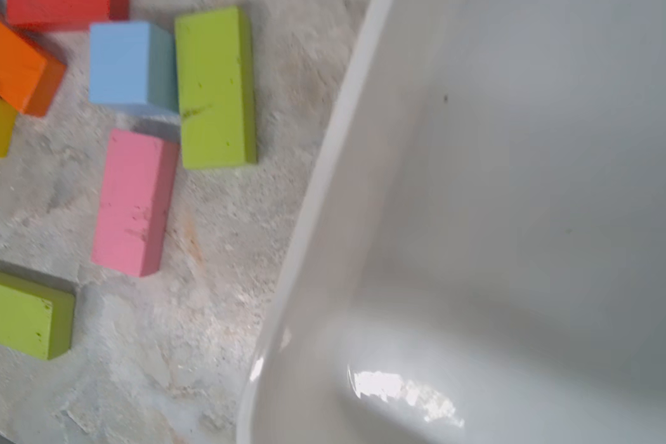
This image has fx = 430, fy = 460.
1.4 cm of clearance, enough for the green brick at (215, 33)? no
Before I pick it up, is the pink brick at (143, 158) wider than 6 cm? no
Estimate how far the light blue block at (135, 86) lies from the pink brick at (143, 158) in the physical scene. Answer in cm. 3.1
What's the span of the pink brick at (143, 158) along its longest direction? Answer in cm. 6.0
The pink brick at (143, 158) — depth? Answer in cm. 19.6
